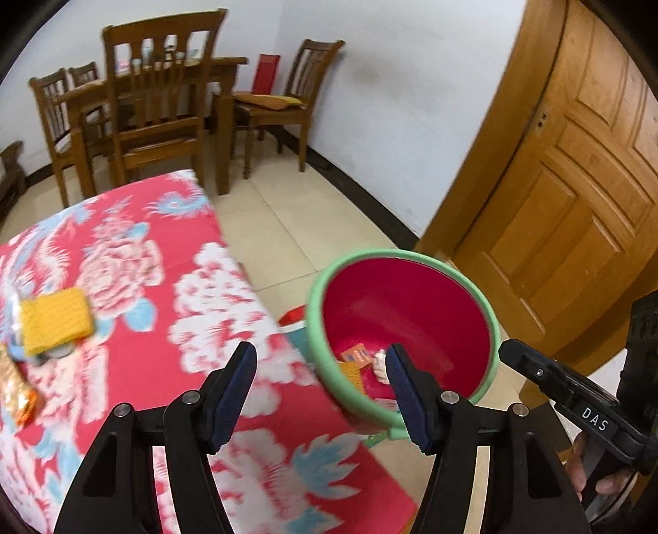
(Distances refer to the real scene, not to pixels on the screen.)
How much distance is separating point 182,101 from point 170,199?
211.6cm

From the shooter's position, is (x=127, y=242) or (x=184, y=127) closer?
(x=127, y=242)

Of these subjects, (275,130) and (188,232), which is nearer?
(188,232)

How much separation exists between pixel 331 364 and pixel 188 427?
0.178 m

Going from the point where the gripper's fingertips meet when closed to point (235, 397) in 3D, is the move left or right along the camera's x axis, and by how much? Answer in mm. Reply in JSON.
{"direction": "left", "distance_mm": 33}

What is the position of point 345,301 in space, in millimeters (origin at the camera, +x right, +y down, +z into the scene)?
(31, 31, 380)

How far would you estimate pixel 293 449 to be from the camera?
0.493 feet

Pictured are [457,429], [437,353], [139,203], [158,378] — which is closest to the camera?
[457,429]

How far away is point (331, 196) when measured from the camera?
145.3 centimetres

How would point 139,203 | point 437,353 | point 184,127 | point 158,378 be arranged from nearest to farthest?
1. point 158,378
2. point 139,203
3. point 437,353
4. point 184,127

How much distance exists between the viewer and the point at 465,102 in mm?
695

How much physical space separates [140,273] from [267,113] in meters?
1.283

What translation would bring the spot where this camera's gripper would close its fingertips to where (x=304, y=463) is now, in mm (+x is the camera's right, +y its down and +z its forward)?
(-14, 93, 14)

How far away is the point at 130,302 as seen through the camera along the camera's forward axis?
187 millimetres

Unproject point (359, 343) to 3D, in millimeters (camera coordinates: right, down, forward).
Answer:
(67, 120, 475)

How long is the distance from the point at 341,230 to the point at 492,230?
2.538 feet

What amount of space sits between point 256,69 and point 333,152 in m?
1.186

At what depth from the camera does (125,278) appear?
201 millimetres

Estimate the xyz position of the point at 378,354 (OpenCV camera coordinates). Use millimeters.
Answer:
(106, 143, 473)

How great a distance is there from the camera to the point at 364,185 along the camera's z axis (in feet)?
4.395

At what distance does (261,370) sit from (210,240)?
0.527 ft

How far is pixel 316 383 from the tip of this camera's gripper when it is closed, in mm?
75

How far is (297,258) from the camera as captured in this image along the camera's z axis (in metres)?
1.071

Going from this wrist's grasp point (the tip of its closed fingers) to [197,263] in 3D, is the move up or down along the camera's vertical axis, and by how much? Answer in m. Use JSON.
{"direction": "up", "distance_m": 0.053}

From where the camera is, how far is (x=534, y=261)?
0.873m

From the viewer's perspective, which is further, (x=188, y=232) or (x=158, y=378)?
(x=188, y=232)

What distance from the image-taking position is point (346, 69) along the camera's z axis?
3.579 ft
